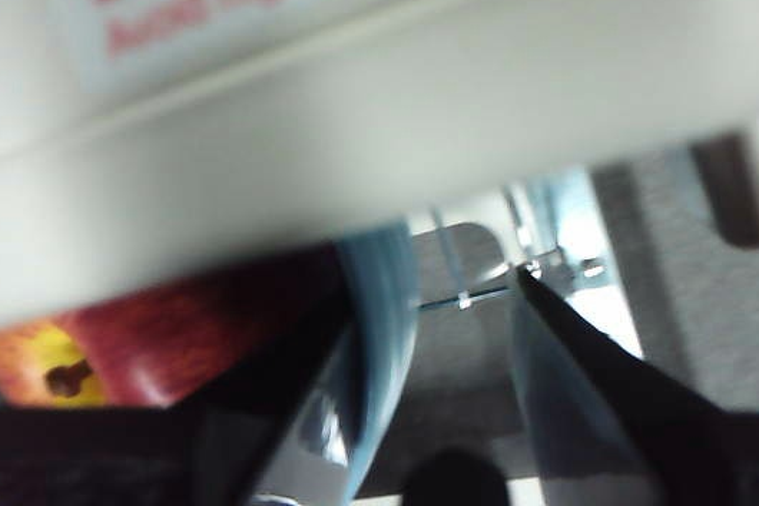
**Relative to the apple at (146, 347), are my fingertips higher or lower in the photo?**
higher

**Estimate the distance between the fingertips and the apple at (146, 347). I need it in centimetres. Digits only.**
5.9

